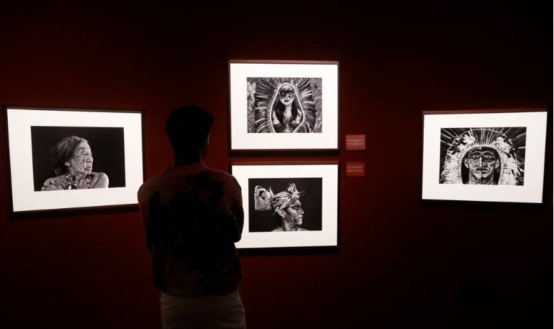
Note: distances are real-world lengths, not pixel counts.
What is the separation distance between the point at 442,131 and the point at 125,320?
316 cm

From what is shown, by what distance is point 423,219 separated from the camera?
2711 millimetres

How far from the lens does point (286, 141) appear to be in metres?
2.62

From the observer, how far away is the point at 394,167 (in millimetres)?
2691

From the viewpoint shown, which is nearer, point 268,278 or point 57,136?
point 57,136

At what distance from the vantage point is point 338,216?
270cm

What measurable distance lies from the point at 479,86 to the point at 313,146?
1.51 meters

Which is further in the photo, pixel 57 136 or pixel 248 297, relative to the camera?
pixel 248 297

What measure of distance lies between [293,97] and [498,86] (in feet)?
5.74

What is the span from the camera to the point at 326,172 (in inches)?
104

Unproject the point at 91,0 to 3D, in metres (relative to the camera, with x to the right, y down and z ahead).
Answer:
(-1.46, -1.30, 2.40)

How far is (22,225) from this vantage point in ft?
7.64

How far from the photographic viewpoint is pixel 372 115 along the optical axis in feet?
8.74

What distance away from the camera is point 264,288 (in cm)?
274

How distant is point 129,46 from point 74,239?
163cm

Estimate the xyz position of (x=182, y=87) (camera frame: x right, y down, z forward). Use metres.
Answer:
(-0.79, -0.65, 2.54)

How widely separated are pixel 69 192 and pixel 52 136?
44 centimetres

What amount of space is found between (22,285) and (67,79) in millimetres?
1641

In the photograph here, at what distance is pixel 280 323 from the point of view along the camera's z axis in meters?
2.76

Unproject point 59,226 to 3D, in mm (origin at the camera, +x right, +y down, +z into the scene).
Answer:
(-1718, 490, 2396)
